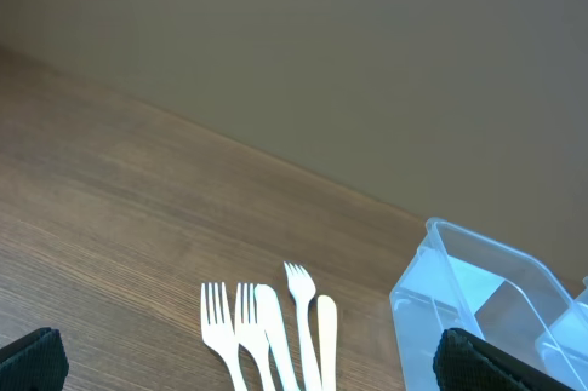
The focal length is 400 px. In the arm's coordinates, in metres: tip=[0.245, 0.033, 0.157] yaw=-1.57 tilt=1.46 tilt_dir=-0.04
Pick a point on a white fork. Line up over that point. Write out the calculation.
White fork: at (220, 339)
Where the gripper would land: below the picture
Error right in the picture ≈ 0.034 m
Error up in the picture ≈ 0.138 m
Picture right, in the arm's axes = (cos(yaw), sin(yaw)) = (cos(-1.57), sin(-1.57)) = (0.001, -1.000)
Picture up, in the arm's axes = (-sin(yaw), cos(yaw)) = (1.000, 0.001)
Move = error right × picture right + error up × picture up = 0.034 × (0.001, -1.000) + 0.138 × (1.000, 0.001) = (0.138, -0.034) m
Target = tip + move = (0.245, 0.033) + (0.138, -0.034) = (0.383, -0.001) m
Distance to move = √(0.138² + (-0.034)²) = 0.142 m
Lined up to begin with (within 0.02 m)? 0.142 ≥ 0.02, so no
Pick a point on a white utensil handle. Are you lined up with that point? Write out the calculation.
White utensil handle: at (327, 308)
Where the gripper would land: below the picture
Error right in the picture ≈ 0.133 m
Error up in the picture ≈ 0.198 m
Picture right, in the arm's axes = (cos(yaw), sin(yaw)) = (cos(-1.57), sin(-1.57)) = (0.001, -1.000)
Picture up, in the arm's axes = (-sin(yaw), cos(yaw)) = (1.000, 0.001)
Move = error right × picture right + error up × picture up = 0.133 × (0.001, -1.000) + 0.198 × (1.000, 0.001) = (0.198, -0.133) m
Target = tip + move = (0.245, 0.033) + (0.198, -0.133) = (0.443, -0.100) m
Distance to move = √(0.198² + (-0.133)²) = 0.239 m
Lined up (within 0.02 m)? 0.239 ≥ 0.02, so no
